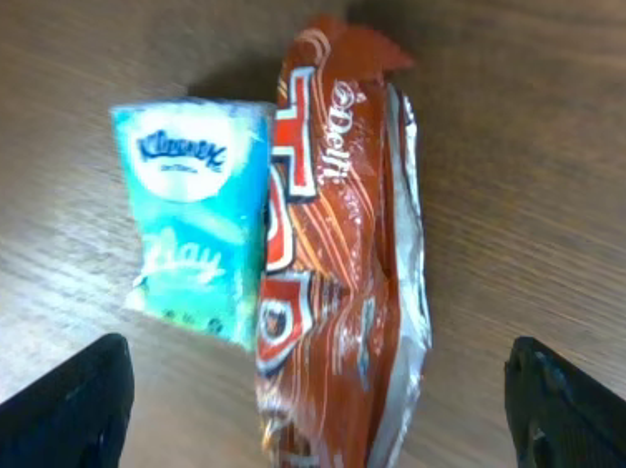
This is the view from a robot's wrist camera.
the red-orange packet near column 344, row 326 distance from fingertips ... 5.3 centimeters.
